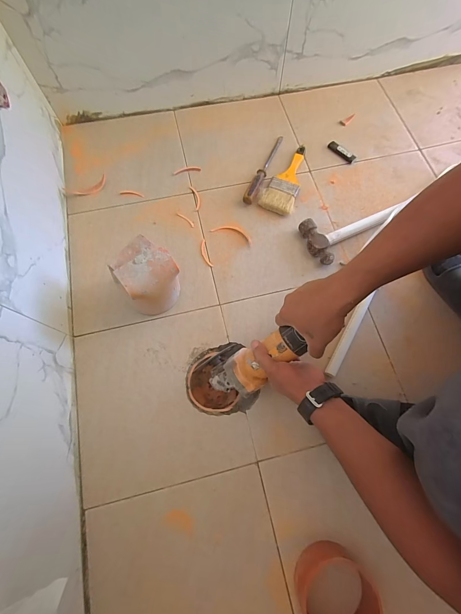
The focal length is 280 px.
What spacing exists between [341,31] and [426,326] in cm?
74.4

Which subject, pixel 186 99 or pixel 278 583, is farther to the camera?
pixel 186 99

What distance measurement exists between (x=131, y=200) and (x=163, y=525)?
0.66 metres

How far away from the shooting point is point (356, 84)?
808 millimetres

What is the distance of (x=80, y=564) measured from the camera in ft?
1.41

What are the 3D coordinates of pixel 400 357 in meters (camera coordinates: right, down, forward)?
(0.336, 0.098, 0.554)

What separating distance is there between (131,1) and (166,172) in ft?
1.00

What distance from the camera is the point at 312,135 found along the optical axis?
744 millimetres

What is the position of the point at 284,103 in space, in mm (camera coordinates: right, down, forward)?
(155, -580, 795)

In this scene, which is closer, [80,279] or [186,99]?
[80,279]

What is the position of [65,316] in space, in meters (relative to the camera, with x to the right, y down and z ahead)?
(-0.317, 0.018, 0.547)

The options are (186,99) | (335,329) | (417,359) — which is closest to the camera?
(335,329)

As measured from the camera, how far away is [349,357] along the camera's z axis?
21.73 inches

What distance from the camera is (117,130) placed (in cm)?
74.1

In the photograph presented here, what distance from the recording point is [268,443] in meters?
0.50

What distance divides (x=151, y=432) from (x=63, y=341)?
23.1 centimetres

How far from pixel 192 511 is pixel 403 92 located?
1158 mm

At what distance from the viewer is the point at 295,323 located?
41.8cm

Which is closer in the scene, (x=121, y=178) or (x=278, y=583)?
(x=278, y=583)

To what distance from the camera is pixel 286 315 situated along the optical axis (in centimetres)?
42.8

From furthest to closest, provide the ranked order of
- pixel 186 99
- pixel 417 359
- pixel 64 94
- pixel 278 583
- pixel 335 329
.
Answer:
pixel 186 99 > pixel 64 94 > pixel 417 359 > pixel 278 583 > pixel 335 329

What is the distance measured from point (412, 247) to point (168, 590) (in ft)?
1.97

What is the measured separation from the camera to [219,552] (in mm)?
442
